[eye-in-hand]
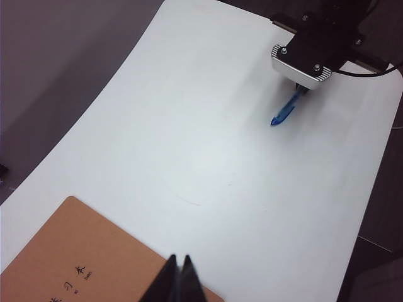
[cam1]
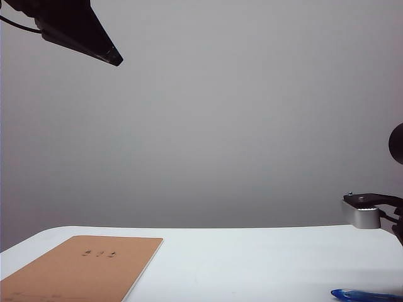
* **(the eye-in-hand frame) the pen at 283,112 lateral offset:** 12 cm to the right
